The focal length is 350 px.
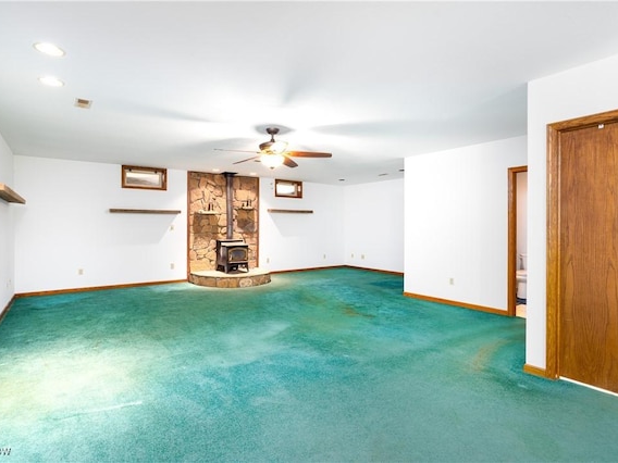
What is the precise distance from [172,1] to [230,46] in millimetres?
523

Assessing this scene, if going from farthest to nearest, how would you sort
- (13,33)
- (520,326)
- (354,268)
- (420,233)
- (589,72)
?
(354,268), (420,233), (520,326), (589,72), (13,33)

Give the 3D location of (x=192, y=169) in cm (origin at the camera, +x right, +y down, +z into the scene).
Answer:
(-246, -131, 724)

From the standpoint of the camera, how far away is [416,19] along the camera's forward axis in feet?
6.74

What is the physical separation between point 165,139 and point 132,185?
2.68 metres

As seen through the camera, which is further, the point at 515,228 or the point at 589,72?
the point at 515,228

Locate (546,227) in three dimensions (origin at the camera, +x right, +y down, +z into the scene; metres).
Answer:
(1.94, -0.03, 2.90)

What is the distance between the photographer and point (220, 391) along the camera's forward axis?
2.57 metres

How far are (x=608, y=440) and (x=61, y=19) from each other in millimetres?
3986

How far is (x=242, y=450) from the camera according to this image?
6.24 ft

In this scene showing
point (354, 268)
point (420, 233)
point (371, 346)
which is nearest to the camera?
point (371, 346)

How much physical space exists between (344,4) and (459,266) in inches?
177

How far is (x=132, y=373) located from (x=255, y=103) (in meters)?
2.69

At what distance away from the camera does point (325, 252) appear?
9942 millimetres

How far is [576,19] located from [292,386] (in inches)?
119

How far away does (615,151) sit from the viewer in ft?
8.61

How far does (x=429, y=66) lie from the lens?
2.68 m

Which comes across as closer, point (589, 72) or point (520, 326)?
point (589, 72)

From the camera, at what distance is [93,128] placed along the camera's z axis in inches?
166

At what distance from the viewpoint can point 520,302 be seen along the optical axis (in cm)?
583

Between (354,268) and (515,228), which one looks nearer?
(515,228)

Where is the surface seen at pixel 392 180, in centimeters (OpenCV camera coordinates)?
(211, -129, 894)

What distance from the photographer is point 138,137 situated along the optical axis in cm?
464
